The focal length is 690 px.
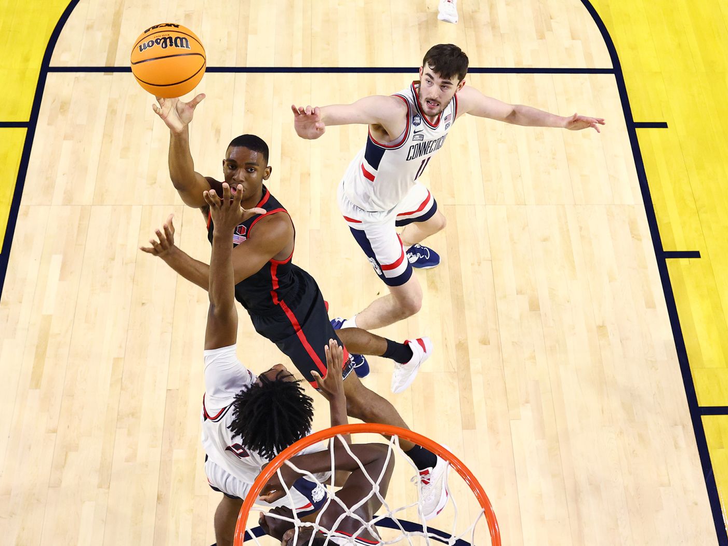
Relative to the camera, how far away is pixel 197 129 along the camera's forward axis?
519 centimetres

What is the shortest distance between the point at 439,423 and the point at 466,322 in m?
0.73

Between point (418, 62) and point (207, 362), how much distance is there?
3.66 meters

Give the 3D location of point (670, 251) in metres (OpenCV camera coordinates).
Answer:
(2.12, -0.15, 4.78)

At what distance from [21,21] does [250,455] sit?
4774mm

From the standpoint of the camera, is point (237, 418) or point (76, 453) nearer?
point (237, 418)

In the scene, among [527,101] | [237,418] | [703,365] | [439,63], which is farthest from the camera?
[527,101]

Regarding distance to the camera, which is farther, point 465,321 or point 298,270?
point 465,321

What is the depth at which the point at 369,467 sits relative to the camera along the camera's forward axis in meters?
2.97

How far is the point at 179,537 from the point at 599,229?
3.35 m

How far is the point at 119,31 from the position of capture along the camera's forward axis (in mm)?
5717

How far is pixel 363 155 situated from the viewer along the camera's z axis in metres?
3.88

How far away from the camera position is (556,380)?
4.25m

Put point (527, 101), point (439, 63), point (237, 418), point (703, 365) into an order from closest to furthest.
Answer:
1. point (237, 418)
2. point (439, 63)
3. point (703, 365)
4. point (527, 101)

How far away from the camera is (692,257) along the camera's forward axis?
477cm

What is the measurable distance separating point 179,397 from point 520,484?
6.70ft

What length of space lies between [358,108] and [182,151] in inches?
36.0

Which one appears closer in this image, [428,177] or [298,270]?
[298,270]

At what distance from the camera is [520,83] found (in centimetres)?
552

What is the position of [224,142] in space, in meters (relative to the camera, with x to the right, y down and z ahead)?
(-1.03, -0.97, 5.12)

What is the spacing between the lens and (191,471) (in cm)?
388

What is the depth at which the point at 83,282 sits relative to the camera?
452 cm

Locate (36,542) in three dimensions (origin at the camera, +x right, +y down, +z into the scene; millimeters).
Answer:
(-1732, 1427, 3667)
